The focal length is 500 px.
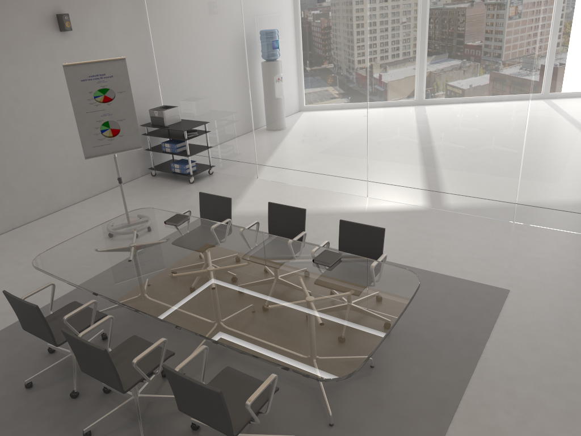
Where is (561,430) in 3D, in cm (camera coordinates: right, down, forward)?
(173, 135, 320)

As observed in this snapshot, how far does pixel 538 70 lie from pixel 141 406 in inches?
192

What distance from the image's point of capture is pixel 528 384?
11.7 feet

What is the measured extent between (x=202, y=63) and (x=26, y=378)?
518 centimetres

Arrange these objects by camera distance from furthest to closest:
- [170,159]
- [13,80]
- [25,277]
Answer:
[170,159] > [13,80] > [25,277]

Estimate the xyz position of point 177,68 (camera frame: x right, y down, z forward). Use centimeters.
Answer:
(-178, -235, 791)

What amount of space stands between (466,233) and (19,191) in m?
5.68

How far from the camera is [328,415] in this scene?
11.2ft

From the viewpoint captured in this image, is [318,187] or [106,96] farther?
[318,187]

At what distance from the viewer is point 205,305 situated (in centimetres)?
345

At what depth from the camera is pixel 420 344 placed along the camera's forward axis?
404 centimetres

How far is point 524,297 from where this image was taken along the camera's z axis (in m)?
4.54

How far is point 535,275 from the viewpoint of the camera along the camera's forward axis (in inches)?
192

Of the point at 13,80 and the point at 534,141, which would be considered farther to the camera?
the point at 13,80

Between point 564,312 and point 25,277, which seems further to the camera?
point 25,277

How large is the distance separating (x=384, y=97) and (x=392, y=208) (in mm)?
1405

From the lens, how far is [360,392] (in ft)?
11.8

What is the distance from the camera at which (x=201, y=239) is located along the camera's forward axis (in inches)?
172

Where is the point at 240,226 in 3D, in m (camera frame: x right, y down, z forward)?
(-0.62, 0.10, 6.31)

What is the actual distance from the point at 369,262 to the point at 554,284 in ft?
6.77

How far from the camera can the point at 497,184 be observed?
19.2ft

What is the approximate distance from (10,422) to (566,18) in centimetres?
591

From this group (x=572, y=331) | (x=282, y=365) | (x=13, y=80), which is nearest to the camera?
(x=282, y=365)
